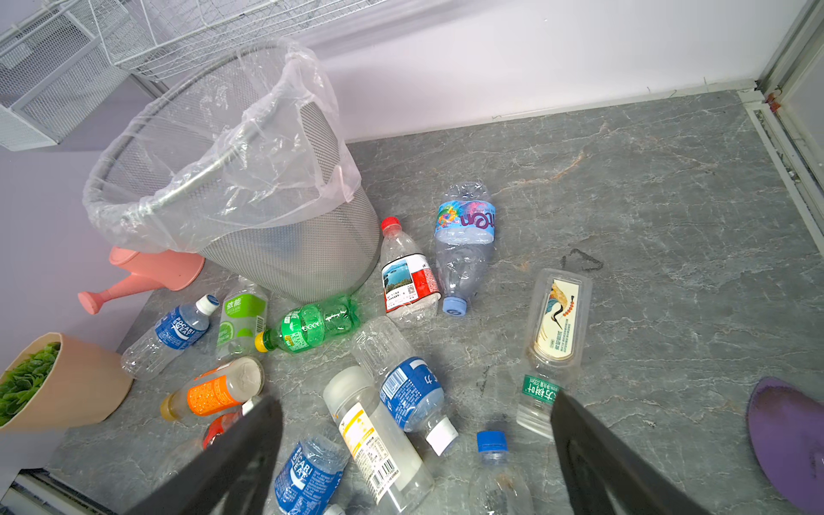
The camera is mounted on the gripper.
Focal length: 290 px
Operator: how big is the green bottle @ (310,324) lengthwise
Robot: 16.5 cm
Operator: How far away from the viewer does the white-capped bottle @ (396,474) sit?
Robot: 29.1 cm
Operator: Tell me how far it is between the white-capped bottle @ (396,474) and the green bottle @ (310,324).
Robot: 20.6 cm
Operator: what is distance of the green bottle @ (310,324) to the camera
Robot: 40.5 cm
